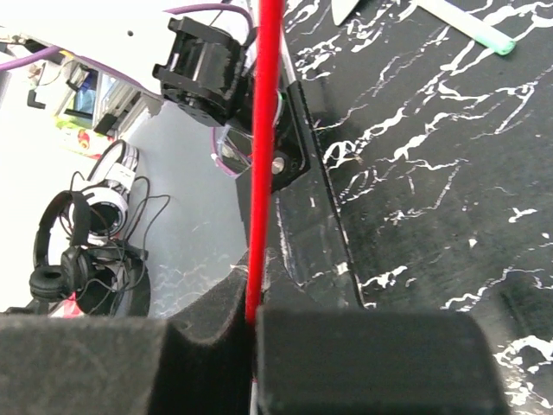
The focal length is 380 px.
In order to be centred horizontally, the white headphones near (x=111, y=177) would have to be shifted to the right.
As the camera sees it, getting the white headphones near (x=111, y=177) to the ear cup near (x=47, y=285) takes a move of 6.9 centimetres left, 18.2 centimetres down and 8.1 centimetres back.
